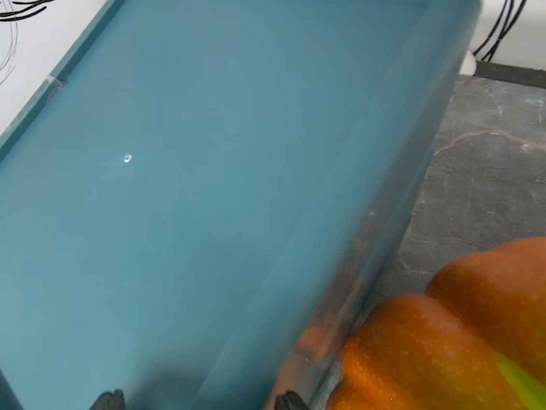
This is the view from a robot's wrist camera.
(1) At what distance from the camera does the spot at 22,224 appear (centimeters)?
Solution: Close to 12.9 centimeters.
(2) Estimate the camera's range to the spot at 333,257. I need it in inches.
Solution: 3.8 inches, roughly.
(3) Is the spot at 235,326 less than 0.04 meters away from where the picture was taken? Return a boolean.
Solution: false
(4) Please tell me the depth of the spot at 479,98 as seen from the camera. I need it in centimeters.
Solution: Roughly 37.5 centimeters from the viewpoint.
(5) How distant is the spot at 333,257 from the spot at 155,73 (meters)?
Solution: Roughly 0.118 meters in a straight line.
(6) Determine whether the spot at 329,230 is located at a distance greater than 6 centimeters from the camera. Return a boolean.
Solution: true
